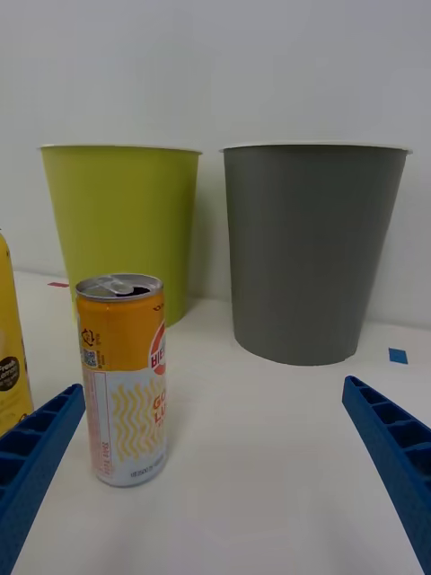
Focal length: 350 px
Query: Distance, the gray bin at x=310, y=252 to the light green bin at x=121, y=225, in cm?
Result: About 21 cm.
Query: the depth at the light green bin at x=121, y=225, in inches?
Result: About 16 in.
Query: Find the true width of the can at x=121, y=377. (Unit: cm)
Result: About 5 cm.
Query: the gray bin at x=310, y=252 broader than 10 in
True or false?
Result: False.
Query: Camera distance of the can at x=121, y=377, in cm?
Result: About 20 cm.
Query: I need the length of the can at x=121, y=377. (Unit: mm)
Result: About 139 mm.
